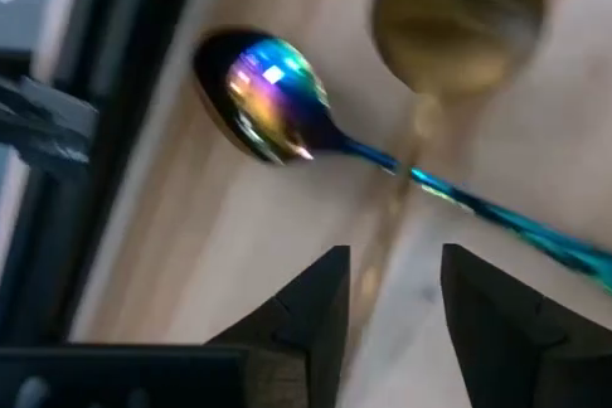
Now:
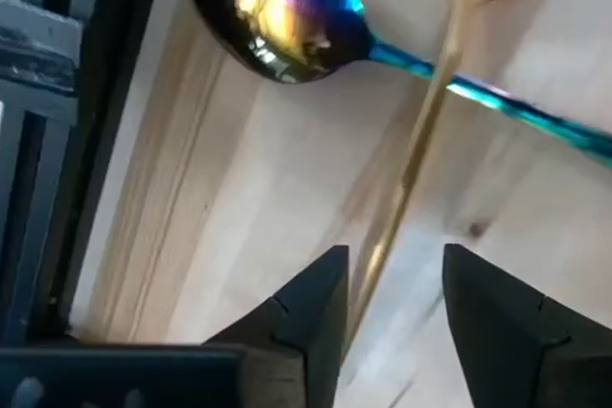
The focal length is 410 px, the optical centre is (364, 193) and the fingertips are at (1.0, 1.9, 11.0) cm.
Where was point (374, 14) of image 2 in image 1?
[343, 108]
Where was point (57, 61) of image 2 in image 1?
[74, 136]
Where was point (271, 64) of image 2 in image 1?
[257, 143]
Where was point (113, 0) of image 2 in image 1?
[126, 83]
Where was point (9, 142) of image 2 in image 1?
[30, 194]
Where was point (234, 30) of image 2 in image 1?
[228, 111]
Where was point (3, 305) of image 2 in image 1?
[15, 316]
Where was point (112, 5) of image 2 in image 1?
[124, 87]
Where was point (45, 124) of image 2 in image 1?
[60, 181]
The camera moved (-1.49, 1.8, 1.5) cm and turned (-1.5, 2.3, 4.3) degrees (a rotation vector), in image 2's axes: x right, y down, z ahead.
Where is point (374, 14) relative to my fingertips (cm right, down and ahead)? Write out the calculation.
Same point in image 1: (343, 108)
Lens distortion: small
Corrected for the turn = (343, 108) rotated by (1.5, -2.3, -4.3) degrees = (320, 99)
Parallax in y = 99 - 14 = 85 px
Pixels from centre = 99 - 193 = -94 px
Depth = (focal length × move down - pixels from centre × move ahead) / parallax = (410 × 1.8 - (-94) × 1.5) / 85 = (738 - (-141)) / 85 = 879 / 85 = 10.3 cm
Right of the camera = (x - centre x) × depth / focal length = (374 - 364) × 10.3 / 410 = 0.3 cm
Down from the camera = (y - centre y) × depth / focal length = (14 - 193) × 10.3 / 410 = -4.5 cm
Offset = (right, down, depth) - fingertips = (0.3, -4.5, 10.3) - (1.0, 1.9, 11.0) = (-0.7, -6.4, -0.7) cm
If I closed now, would that point be between the fingertips? no
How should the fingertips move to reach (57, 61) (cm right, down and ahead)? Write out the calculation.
Same point in image 1: (74, 136)
Lens distortion: small
Corrected for the turn = (74, 136) rotated by (1.5, -2.3, -4.3) degrees = (44, 146)
Parallax in y = 146 - 61 = 85 px
Pixels from centre = 146 - 193 = -47 px
Depth = (focal length × move down - pixels from centre × move ahead) / parallax = (410 × 1.8 - (-47) × 1.5) / 85 = (738 - (-70.5)) / 85 = 808.5 / 85 = 9.5 cm
Right of the camera = (x - centre x) × depth / focal length = (57 - 364) × 9.5 / 410 = -7.1 cm
Down from the camera = (y - centre y) × depth / focal length = (61 - 193) × 9.5 / 410 = -3.1 cm
Offset = (right, down, depth) - fingertips = (-7.1, -3.1, 9.5) - (1.0, 1.9, 11.0) = (-8.1, -5.0, -1.5) cm
If I closed now, would that point be between the fingertips? no
